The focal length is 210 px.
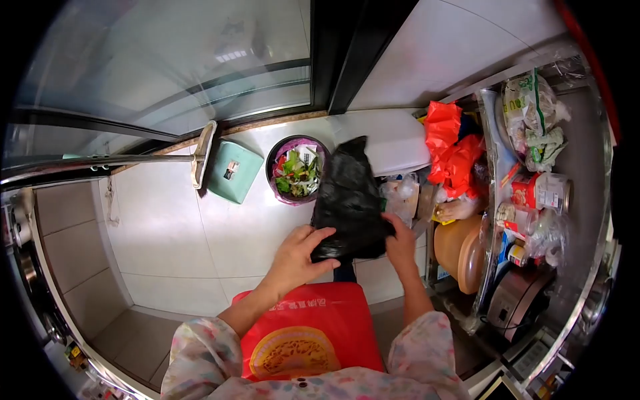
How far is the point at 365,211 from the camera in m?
0.463

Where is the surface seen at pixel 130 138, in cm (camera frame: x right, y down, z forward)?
(-87.6, -26.0, 66.4)

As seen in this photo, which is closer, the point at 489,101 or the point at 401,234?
the point at 401,234

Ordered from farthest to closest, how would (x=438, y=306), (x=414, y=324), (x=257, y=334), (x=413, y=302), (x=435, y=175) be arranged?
(x=438, y=306), (x=435, y=175), (x=257, y=334), (x=413, y=302), (x=414, y=324)

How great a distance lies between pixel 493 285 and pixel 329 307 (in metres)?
0.690

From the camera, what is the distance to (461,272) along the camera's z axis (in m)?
0.651

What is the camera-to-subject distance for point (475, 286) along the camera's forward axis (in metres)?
0.604

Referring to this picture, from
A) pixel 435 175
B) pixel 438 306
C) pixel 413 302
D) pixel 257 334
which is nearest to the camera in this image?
pixel 413 302

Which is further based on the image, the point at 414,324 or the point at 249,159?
the point at 249,159

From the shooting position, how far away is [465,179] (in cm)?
67.6

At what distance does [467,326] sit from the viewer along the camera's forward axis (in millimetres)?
536

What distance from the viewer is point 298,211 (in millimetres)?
1047

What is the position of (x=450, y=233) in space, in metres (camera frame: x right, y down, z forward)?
(0.627, 0.188, 0.774)

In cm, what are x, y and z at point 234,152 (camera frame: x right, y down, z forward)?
(-39.9, -20.4, 96.6)

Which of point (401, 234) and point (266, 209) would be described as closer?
point (401, 234)

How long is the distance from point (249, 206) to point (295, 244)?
734mm

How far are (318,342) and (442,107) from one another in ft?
2.888

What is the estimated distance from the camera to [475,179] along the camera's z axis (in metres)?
0.724

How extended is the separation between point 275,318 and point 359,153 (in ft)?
1.503

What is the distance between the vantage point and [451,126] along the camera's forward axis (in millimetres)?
657

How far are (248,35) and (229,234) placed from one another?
989 mm

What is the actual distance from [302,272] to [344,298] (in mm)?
200

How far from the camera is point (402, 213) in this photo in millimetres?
785
